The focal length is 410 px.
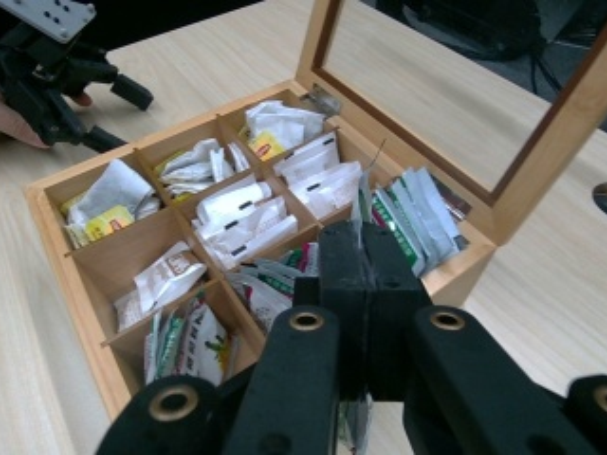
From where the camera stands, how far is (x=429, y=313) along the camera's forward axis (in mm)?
72

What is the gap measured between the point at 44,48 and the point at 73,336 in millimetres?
242

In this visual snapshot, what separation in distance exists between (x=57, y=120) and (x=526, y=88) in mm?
374

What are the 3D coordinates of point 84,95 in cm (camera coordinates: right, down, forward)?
(-23.9, -14.4, 45.5)

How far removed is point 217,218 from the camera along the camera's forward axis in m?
0.287

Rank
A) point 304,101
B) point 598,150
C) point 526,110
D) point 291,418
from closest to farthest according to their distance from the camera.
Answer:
point 291,418 < point 526,110 < point 304,101 < point 598,150

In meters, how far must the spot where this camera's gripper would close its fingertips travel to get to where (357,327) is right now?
0.035

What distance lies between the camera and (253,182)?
1.002 feet

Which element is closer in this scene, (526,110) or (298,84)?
(526,110)

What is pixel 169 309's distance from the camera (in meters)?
0.231

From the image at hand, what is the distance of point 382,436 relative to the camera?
0.834 ft

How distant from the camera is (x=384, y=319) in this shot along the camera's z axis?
78 mm

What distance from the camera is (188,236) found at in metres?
0.282

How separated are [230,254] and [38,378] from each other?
0.541ft

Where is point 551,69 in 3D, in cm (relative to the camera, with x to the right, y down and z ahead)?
(13.4, -8.6, 21.7)

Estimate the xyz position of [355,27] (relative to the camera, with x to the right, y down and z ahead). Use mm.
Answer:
(41, -157, 322)

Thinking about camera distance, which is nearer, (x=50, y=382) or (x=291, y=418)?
(x=291, y=418)

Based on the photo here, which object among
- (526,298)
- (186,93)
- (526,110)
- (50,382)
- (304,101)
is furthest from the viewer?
(186,93)

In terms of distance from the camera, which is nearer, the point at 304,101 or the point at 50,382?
the point at 50,382

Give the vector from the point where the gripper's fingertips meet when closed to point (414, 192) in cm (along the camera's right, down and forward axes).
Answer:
(5.9, -2.9, 15.1)

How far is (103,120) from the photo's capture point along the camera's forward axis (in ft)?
1.510

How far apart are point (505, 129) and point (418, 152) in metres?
0.060

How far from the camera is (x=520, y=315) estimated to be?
0.992ft

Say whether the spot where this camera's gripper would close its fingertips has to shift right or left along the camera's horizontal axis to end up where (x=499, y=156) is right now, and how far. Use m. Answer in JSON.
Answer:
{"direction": "right", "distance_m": 0.108}

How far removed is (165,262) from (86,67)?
0.254 meters

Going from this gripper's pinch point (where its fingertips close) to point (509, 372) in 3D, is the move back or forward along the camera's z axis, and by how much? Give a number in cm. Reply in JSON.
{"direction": "back", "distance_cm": 5.5}

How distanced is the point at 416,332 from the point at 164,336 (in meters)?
0.180
